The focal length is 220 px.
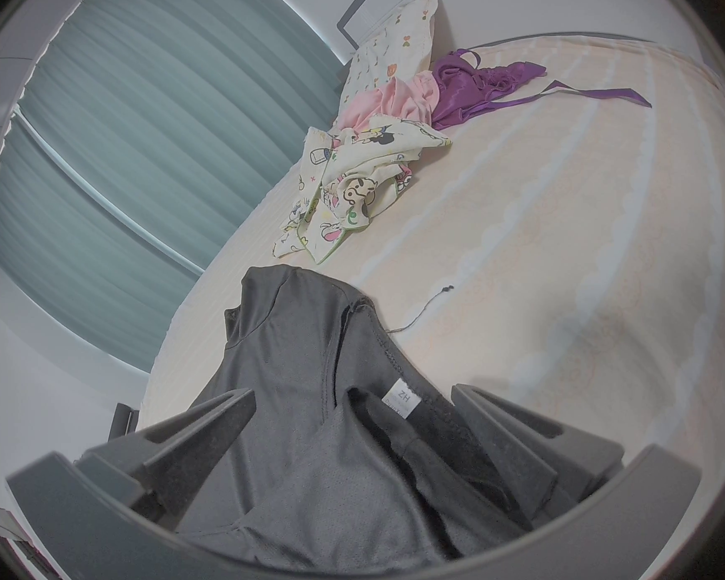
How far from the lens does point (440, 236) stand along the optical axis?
178mm

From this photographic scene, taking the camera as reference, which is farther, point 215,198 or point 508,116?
point 215,198

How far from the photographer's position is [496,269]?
0.134 metres

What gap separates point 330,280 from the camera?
227mm

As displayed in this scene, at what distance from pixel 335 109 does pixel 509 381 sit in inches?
67.73

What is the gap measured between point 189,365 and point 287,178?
33.63 inches

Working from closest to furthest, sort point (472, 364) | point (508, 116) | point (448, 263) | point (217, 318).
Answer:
point (472, 364)
point (448, 263)
point (508, 116)
point (217, 318)

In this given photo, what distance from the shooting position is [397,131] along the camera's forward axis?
22.3cm

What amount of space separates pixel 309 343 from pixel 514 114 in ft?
1.235

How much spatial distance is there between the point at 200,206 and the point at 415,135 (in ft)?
5.070

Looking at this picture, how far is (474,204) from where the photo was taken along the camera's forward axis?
0.172 m

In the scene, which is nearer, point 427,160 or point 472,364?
point 472,364

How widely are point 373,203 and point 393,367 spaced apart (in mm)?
195

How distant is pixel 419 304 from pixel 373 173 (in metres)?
0.159

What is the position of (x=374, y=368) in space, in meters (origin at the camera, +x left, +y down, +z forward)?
(-0.009, 0.056, 0.149)

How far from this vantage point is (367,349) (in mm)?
161

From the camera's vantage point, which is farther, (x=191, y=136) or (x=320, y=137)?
(x=191, y=136)

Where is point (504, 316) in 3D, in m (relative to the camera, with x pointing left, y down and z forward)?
(-0.086, 0.016, 0.117)

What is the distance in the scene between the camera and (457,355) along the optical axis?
123 mm

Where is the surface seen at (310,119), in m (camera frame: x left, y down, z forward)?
(0.330, -1.144, 1.177)

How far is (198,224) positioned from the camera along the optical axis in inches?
48.04

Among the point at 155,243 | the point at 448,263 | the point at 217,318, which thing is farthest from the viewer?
the point at 155,243

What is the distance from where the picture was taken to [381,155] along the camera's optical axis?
22.3cm
